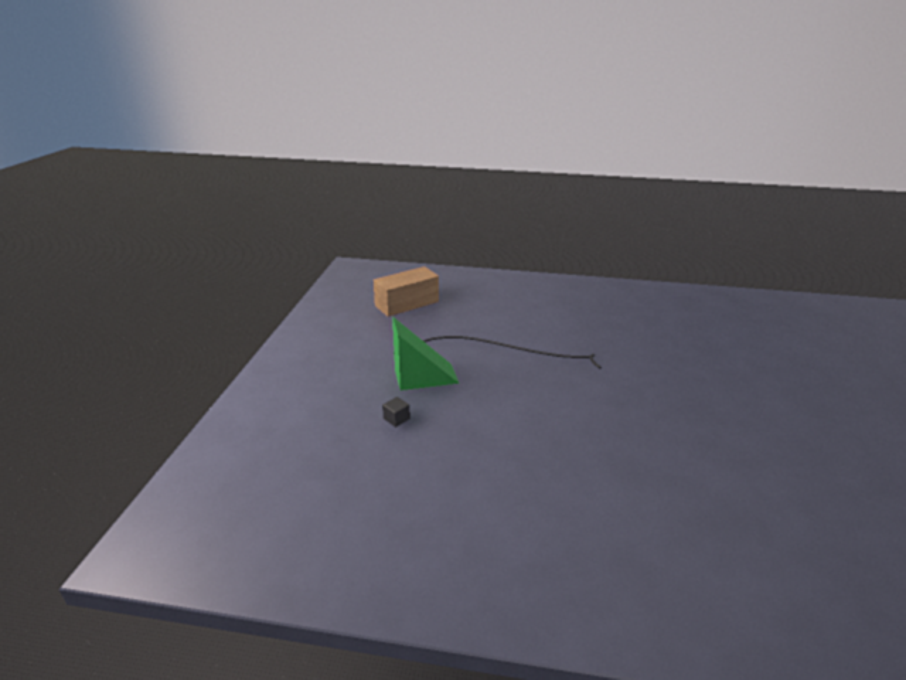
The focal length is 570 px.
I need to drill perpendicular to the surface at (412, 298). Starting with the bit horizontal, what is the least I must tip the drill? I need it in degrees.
0 deg

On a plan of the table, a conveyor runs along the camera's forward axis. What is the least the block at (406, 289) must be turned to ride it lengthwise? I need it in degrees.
55 deg

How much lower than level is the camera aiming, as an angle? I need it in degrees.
31 deg

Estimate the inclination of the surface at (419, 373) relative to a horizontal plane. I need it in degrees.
90 deg

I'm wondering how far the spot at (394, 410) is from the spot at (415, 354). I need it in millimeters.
104 mm

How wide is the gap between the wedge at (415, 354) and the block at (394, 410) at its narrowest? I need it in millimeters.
53 mm

